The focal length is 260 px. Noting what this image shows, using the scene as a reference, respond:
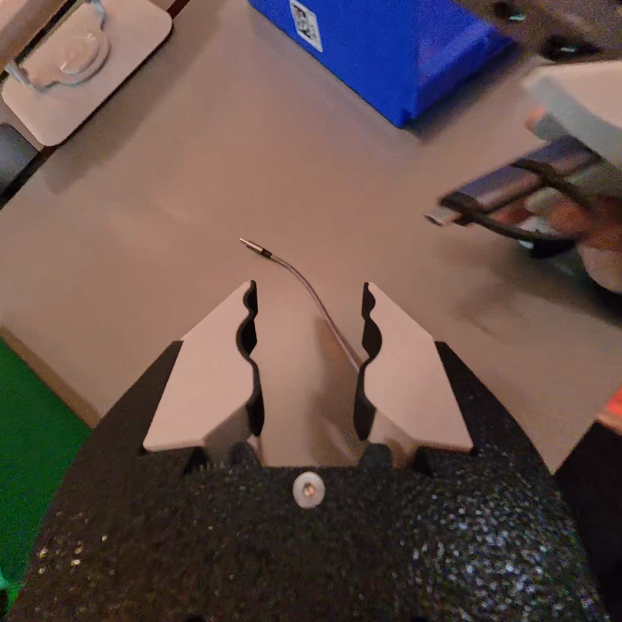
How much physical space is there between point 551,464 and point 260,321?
0.233 meters

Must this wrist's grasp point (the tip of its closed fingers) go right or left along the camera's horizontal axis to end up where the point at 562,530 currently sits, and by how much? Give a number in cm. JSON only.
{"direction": "right", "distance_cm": 4.7}

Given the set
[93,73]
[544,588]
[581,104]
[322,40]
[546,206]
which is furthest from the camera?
[93,73]

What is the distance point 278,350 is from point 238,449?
0.161m

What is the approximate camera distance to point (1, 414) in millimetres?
193

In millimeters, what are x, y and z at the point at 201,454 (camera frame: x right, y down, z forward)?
(-26, 34, 62)

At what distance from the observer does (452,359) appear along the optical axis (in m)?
0.085

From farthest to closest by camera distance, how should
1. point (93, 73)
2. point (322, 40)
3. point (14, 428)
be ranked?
1. point (93, 73)
2. point (322, 40)
3. point (14, 428)

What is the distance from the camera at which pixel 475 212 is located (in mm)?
80

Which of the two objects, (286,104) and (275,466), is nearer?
(275,466)

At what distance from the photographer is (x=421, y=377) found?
7.9 centimetres

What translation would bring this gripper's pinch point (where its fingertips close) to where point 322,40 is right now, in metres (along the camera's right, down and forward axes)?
(0.011, -0.237, 0.090)

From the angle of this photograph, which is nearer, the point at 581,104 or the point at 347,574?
the point at 347,574

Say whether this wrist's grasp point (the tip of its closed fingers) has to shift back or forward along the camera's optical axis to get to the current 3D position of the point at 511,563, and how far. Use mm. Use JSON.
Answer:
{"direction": "back", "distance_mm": 111}

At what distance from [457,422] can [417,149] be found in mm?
251

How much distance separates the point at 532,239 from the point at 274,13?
34.8 centimetres

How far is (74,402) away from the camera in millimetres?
248

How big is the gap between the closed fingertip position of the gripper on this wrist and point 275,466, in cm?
14.9

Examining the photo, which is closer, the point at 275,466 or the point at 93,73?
the point at 275,466

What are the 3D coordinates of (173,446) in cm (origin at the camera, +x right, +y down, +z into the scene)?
(-3.2, 3.2, 6.1)

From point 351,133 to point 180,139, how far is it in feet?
0.622

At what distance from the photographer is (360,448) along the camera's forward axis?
7.78 inches

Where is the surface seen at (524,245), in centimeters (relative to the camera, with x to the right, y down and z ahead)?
(16.6, -5.1, 20.3)

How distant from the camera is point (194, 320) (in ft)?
0.798

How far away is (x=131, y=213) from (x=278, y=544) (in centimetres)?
33.6

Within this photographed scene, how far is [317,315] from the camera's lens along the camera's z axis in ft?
0.736

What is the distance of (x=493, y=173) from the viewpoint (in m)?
0.085
